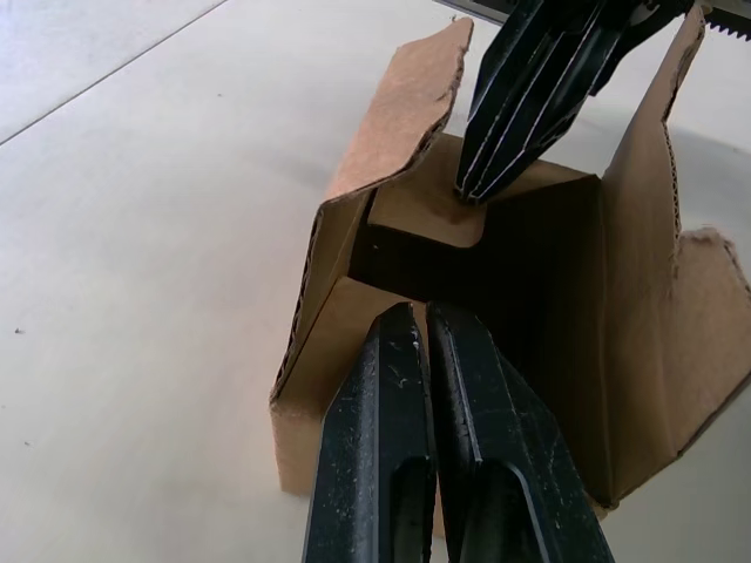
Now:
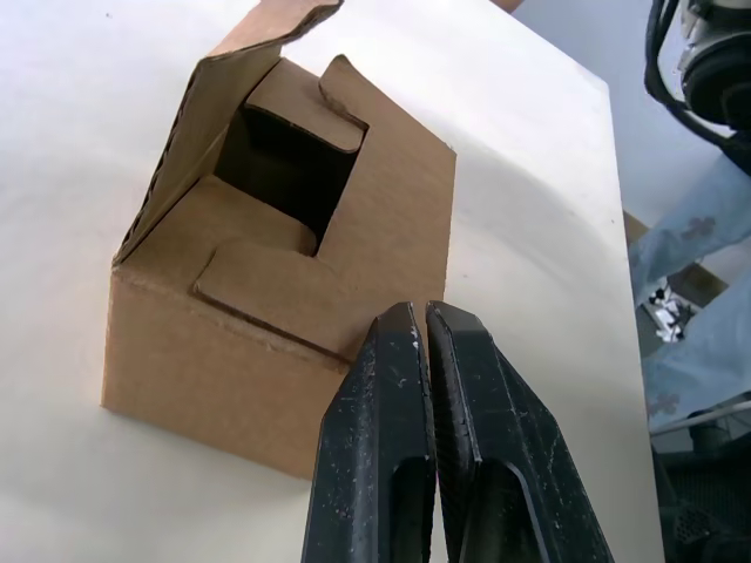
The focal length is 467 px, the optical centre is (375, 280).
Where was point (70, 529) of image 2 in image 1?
out of view
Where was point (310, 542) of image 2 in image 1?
on the gripper
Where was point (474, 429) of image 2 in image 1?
on the gripper
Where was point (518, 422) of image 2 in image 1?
on the gripper
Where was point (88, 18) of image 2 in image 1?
[197, 100]
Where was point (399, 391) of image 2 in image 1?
on the gripper
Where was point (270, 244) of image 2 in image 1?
hidden
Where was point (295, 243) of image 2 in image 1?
hidden
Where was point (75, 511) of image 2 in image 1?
out of view
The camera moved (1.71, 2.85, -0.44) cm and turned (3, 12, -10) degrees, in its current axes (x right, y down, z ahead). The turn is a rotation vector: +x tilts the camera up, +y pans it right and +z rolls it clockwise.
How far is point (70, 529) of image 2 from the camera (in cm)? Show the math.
Match in image 1: out of view, so can't triangulate
Depth ~ 10.8 cm
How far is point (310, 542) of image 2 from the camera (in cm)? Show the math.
Match in image 1: it moves with the camera, so can't triangulate
Depth ~ 5.3 cm
